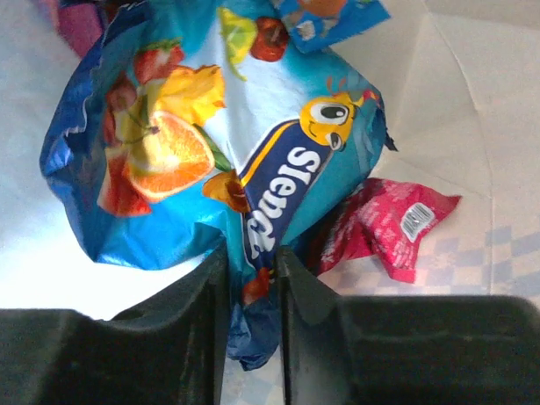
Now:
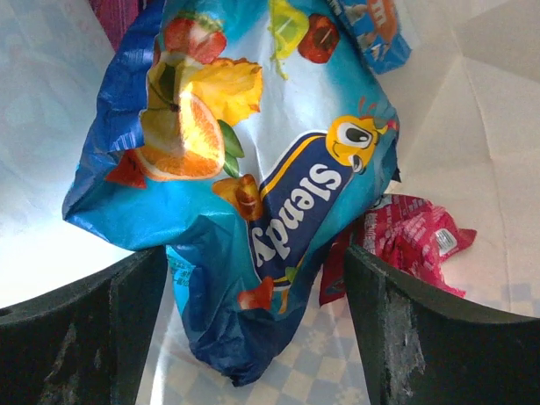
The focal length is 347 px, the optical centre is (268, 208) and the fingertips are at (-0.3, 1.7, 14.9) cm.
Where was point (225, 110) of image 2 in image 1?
[193, 113]
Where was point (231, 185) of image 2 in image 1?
[221, 181]
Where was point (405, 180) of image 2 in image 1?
[398, 147]
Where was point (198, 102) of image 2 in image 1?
[169, 116]
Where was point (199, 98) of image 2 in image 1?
[169, 112]
